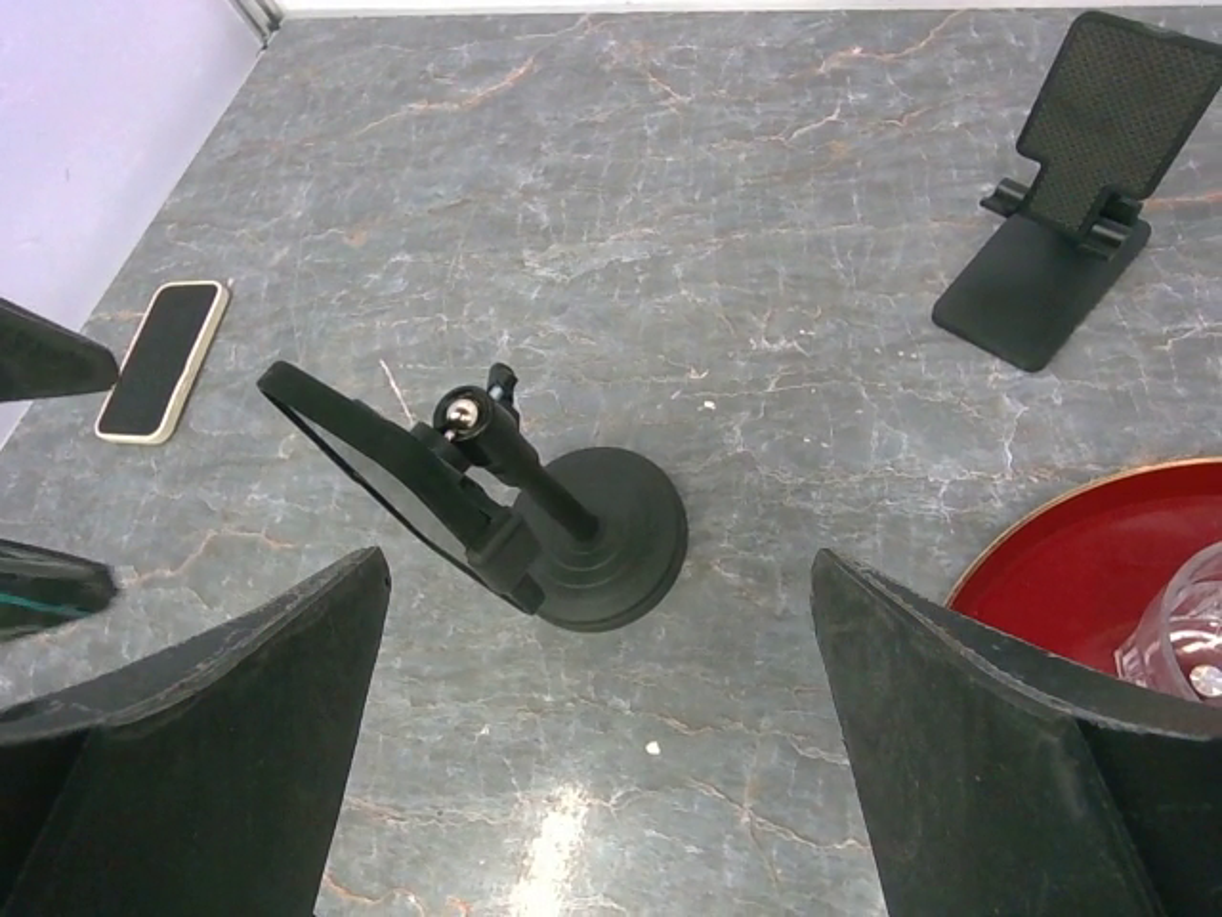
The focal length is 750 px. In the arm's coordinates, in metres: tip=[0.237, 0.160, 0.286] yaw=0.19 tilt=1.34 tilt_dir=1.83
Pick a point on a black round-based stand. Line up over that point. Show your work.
Black round-based stand: pixel (604, 581)
Going straight down, the gripper lands at: (761, 724)
Offset right in the image ≈ -0.078 m
Offset up in the image ≈ 0.077 m
Image right, in the arm's axes = (cos(yaw), sin(yaw)) = (cos(0.19), sin(0.19)) = (0.982, 0.189)
Image up, in the arm's axes = (-sin(yaw), cos(yaw)) = (-0.189, 0.982)
Move = offset right · image right + offset up · image up = -0.078 · (0.982, 0.189) + 0.077 · (-0.189, 0.982) = (-0.091, 0.061) m
Target = tip + move = (0.237, 0.160) + (-0.091, 0.061) = (0.146, 0.221) m
Distance to move = √((-0.091)² + 0.061²) = 0.110 m
Already lined up (within 0.02 m)? 0.110 ≥ 0.02, so no
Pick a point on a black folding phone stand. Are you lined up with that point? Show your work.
Black folding phone stand: pixel (1131, 86)
Going straight down, the gripper lands at: (761, 724)
Offset right in the image ≈ 0.206 m
Offset up in the image ≈ 0.249 m
Image right, in the arm's axes = (cos(yaw), sin(yaw)) = (cos(0.19), sin(0.19)) = (0.982, 0.189)
Image up, in the arm's axes = (-sin(yaw), cos(yaw)) = (-0.189, 0.982)
Move = offset right · image right + offset up · image up = 0.206 · (0.982, 0.189) + 0.249 · (-0.189, 0.982) = (0.155, 0.283) m
Target = tip + move = (0.237, 0.160) + (0.155, 0.283) = (0.392, 0.443) m
Distance to move = √(0.155² + 0.283²) = 0.323 m
Lined up (within 0.02 m)? 0.323 ≥ 0.02, so no
